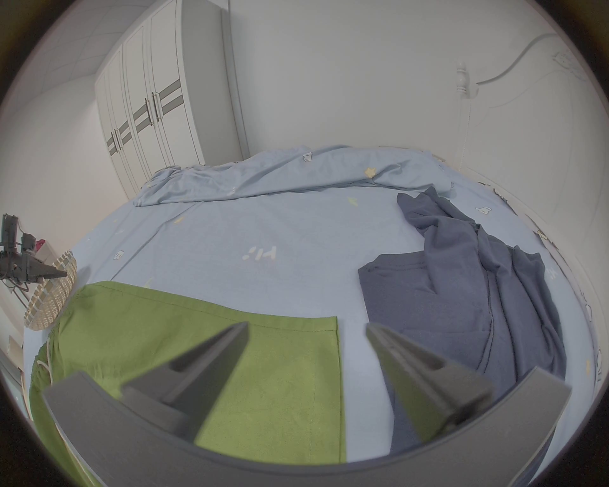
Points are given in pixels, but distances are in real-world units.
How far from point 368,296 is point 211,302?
178 mm

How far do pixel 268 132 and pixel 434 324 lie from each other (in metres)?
1.537

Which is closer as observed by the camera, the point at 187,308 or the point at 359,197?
the point at 187,308

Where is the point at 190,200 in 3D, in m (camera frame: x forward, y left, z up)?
(0.467, 0.380, 0.144)

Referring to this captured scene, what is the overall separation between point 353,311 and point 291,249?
0.123 metres

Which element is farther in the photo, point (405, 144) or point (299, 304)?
point (405, 144)

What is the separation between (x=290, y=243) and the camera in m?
0.248

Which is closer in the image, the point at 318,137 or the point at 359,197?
the point at 359,197

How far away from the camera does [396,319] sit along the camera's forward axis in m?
0.137

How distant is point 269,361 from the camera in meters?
0.121

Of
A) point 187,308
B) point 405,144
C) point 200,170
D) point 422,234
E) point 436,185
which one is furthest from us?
point 405,144

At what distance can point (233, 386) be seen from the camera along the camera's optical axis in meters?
0.102

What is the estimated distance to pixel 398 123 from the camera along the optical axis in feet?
3.087

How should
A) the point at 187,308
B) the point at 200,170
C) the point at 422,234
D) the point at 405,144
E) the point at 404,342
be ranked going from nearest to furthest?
the point at 404,342 → the point at 187,308 → the point at 422,234 → the point at 200,170 → the point at 405,144

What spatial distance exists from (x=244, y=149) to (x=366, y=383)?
165.6cm

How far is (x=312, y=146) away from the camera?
119.5 centimetres

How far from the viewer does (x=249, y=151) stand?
133.0 cm

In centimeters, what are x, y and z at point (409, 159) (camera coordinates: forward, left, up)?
(39.2, -30.2, 24.3)

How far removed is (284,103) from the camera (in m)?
1.027

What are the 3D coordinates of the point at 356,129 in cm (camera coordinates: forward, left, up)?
(105.1, -39.0, 86.2)

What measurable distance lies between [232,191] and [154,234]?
0.236 m

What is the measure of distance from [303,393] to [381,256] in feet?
0.576

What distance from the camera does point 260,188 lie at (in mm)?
419
